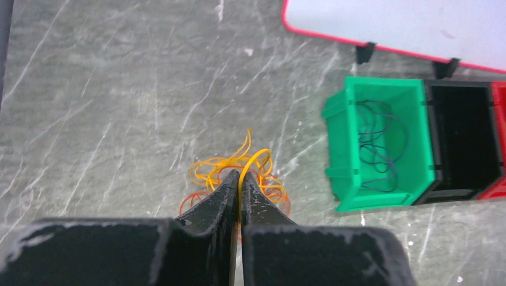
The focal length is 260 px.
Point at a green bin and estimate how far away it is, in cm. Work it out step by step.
Location: (403, 139)
Opposite edges: (372, 78), (383, 206)
Size in the image = sqrt((383 - 372)**2 + (206 - 78)**2) = 128 px
True size ~ 18.4 cm
Distance = focal length * true size / size in the image = 260 * 18.4 / 128 = 37.4 cm
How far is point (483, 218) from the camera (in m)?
0.441
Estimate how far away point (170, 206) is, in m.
0.350
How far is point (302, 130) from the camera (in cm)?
39.9
